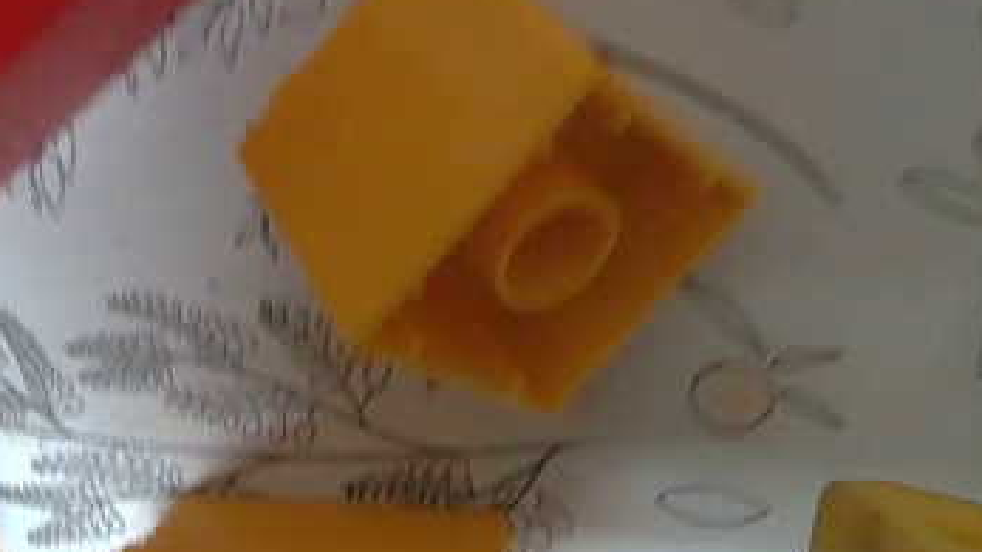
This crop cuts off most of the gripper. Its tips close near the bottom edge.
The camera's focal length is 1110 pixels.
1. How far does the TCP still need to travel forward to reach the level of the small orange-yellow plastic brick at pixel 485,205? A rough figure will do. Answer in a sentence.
Projected onto the approach axis, the distance from the fingertips to the small orange-yellow plastic brick at pixel 485,205 comes to 1cm.
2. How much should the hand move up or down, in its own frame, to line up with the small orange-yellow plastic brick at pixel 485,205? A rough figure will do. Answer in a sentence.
The gripper's vertical error to the small orange-yellow plastic brick at pixel 485,205, expressed in its own frame, is 3cm up.
